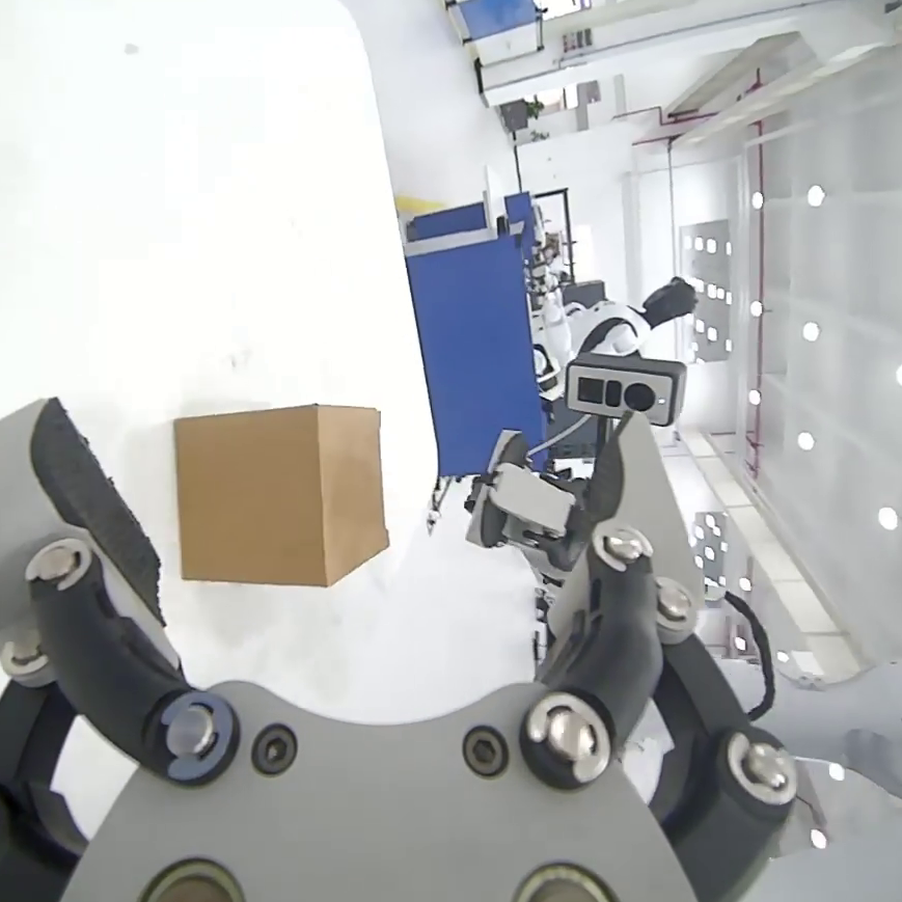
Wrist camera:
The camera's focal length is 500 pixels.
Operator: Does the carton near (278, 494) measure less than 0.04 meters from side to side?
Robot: no
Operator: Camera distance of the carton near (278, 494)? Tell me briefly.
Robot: In this image, the depth of the carton near (278, 494) is roughly 22.6 centimeters.
